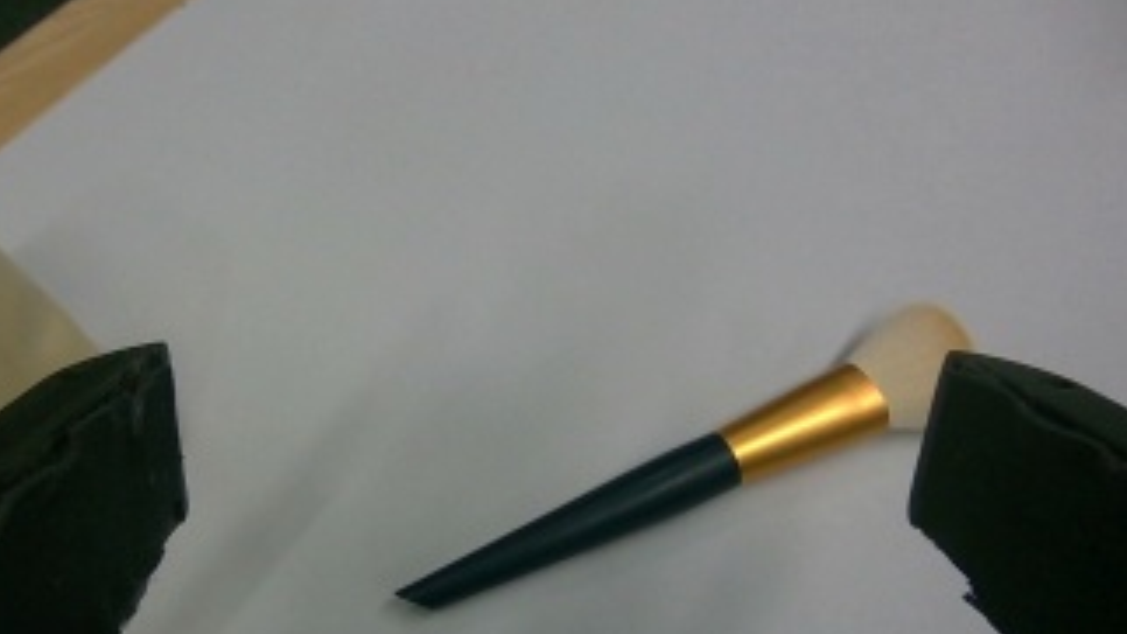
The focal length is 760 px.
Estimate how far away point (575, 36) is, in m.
0.327
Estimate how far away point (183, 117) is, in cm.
33.0
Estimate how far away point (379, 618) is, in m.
0.213
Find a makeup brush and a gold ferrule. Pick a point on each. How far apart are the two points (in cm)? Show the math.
Makeup brush: at (869, 394), depth ~ 21.0 cm
Gold ferrule: at (827, 411), depth ~ 21.1 cm
Difference in the image plane ~ 1.3 cm
Depth difference = 21.1 - 21.0 = 0.1 cm
Distance = sqrt(difference in the image plane**2 + depth difference**2) = sqrt(1.3**2 + 0.1**2) = 1.3 cm
